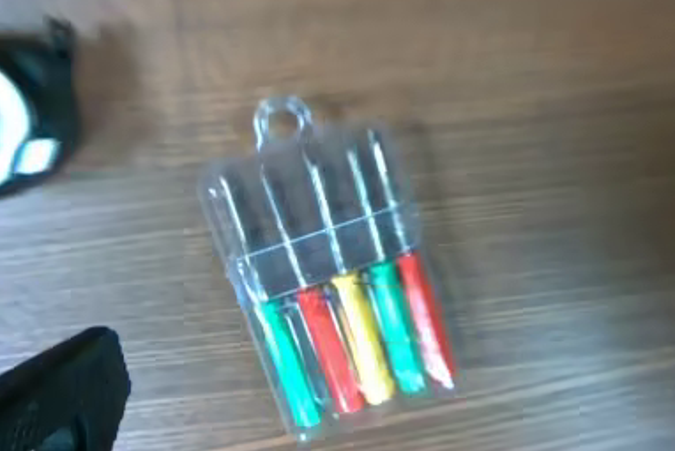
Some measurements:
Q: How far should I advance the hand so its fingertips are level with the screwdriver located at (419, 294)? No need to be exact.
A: Around 12 centimeters.
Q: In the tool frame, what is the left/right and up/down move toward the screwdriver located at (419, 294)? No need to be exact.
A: Right: 1 centimeter; down: 8 centimeters.
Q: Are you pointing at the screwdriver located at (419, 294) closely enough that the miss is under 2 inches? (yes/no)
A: No.
